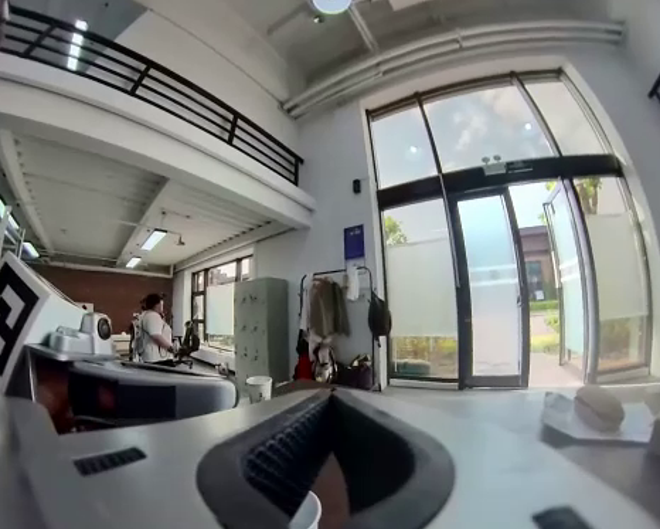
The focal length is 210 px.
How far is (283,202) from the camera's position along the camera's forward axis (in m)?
2.896

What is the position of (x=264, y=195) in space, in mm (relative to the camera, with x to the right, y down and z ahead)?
(-827, -885, 2598)

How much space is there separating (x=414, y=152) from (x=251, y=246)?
3.376 meters

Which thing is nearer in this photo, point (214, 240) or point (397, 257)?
point (397, 257)

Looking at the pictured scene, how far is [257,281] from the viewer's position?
3.215 metres

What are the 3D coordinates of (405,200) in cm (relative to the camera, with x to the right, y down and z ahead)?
(103.2, -88.7, 280.2)

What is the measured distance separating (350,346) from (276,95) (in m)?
4.425

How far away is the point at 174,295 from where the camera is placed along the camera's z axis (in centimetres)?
576.9

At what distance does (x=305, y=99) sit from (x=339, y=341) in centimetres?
411.2

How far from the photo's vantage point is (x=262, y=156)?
3.055 meters

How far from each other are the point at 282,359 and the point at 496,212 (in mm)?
3594

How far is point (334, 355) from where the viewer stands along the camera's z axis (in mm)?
2606

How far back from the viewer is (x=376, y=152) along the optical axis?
322.4cm

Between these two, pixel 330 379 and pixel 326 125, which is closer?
pixel 330 379

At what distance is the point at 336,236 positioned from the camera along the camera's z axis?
2.989 meters

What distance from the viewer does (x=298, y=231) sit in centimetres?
343.0

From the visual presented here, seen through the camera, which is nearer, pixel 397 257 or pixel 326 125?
pixel 397 257

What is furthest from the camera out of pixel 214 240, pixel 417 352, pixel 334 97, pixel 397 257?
pixel 214 240

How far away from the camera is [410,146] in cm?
292.1

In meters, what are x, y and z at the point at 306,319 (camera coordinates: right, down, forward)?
(-0.287, 0.670, 2.519)

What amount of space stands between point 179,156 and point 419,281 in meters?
2.999

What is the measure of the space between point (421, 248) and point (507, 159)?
1659mm

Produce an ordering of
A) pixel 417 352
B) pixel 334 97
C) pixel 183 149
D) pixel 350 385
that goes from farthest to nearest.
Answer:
pixel 334 97 > pixel 417 352 > pixel 350 385 > pixel 183 149
